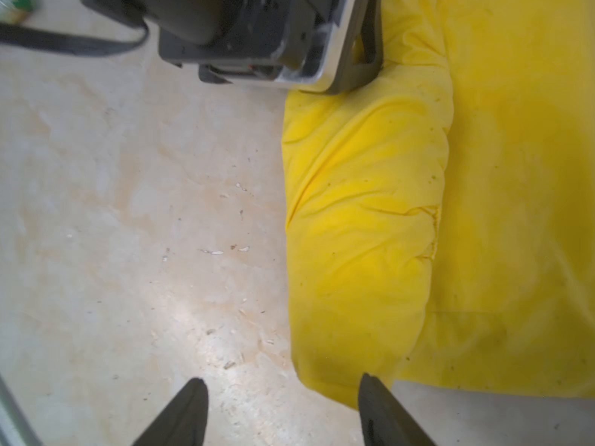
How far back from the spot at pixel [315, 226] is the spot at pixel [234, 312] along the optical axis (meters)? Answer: The gap is 0.050 metres.
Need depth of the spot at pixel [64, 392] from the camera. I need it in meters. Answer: The spot at pixel [64, 392] sits about 0.183 metres away.
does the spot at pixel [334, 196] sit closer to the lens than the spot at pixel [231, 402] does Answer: Yep
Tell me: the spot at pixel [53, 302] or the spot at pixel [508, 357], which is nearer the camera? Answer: The nearer one is the spot at pixel [508, 357].
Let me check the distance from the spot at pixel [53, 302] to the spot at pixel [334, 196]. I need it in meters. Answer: approx 0.239 metres
